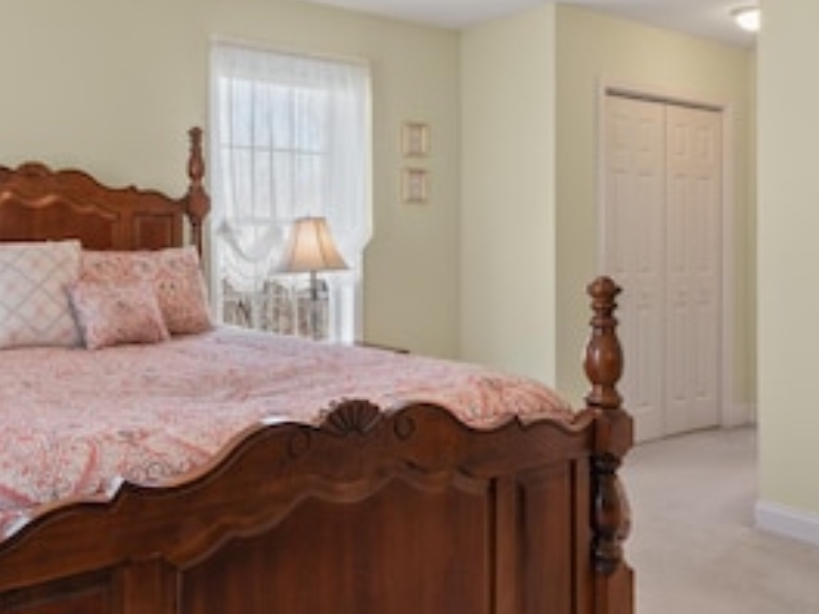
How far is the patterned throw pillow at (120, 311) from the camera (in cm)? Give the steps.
Endpoints: (75, 315), (163, 315)
Real size ≈ 32.4 cm
Apparent size = 163 - 75 = 88 px
Focal length ≈ 850 px
Depth = focal length * real size / apparent size = 850 * 32.4 / 88 = 313.0 cm
